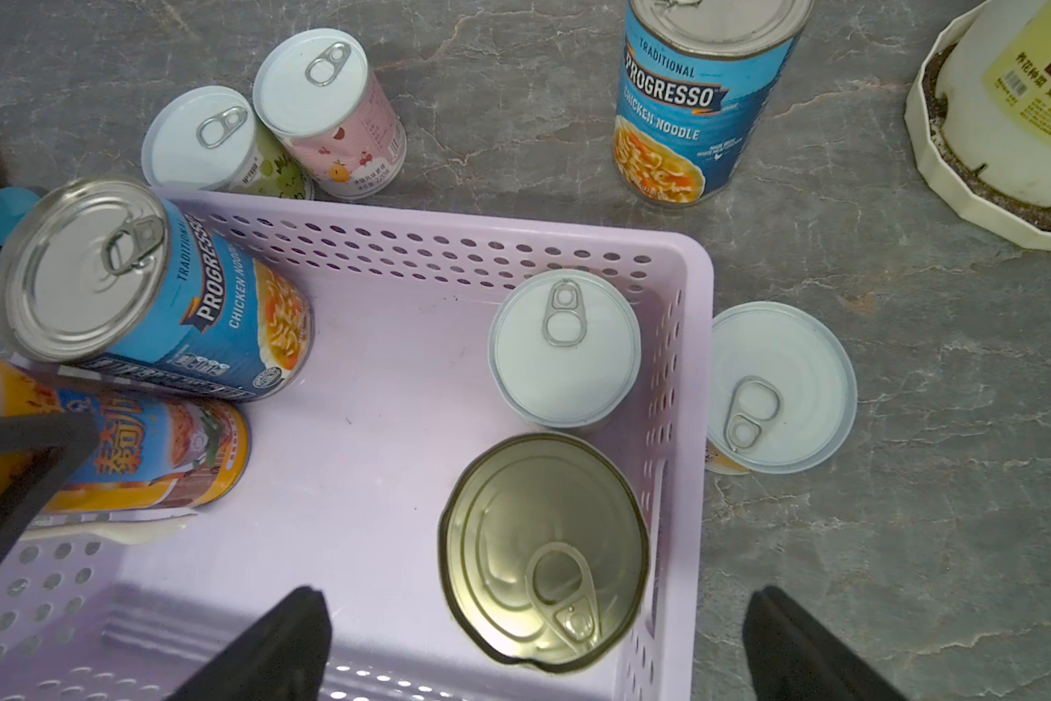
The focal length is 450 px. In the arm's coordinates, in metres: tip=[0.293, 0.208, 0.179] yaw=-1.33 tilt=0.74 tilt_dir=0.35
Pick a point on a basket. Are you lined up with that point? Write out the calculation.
Basket: at (94, 623)
Where the gripper would land if lowered straight down: (551, 572)
Error right in the picture ≈ -0.273 m
Error up in the picture ≈ -0.044 m
Picture right, in the arm's axes = (cos(yaw), sin(yaw)) = (cos(-1.33), sin(-1.33)) = (0.238, -0.971)
Picture up, in the arm's axes = (-sin(yaw), cos(yaw)) = (0.971, 0.238)
Move = error right × picture right + error up × picture up = -0.273 × (0.238, -0.971) + (-0.044) × (0.971, 0.238) = (-0.108, 0.255) m
Goal = tip + move = (0.293, 0.208) + (-0.108, 0.255) = (0.185, 0.463) m
Length of the move = √((-0.108)² + 0.255²) = 0.277 m
Lined up (within 0.02 m)? 0.277 ≥ 0.02, so no
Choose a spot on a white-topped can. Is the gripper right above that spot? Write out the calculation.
White-topped can: at (565, 347)
Where the gripper would land if lowered straight down: (551, 572)
Error right in the picture ≈ 0.005 m
Error up in the picture ≈ 0.088 m
Picture right, in the arm's axes = (cos(yaw), sin(yaw)) = (cos(-1.33), sin(-1.33)) = (0.238, -0.971)
Picture up, in the arm's axes = (-sin(yaw), cos(yaw)) = (0.971, 0.238)
Move = error right × picture right + error up × picture up = 0.005 × (0.238, -0.971) + 0.088 × (0.971, 0.238) = (0.087, 0.016) m
Goal = tip + move = (0.293, 0.208) + (0.087, 0.016) = (0.380, 0.224) m
Length of the move = √(0.087² + 0.016²) = 0.088 m
Lined up (within 0.02 m)? 0.088 ≥ 0.02, so no
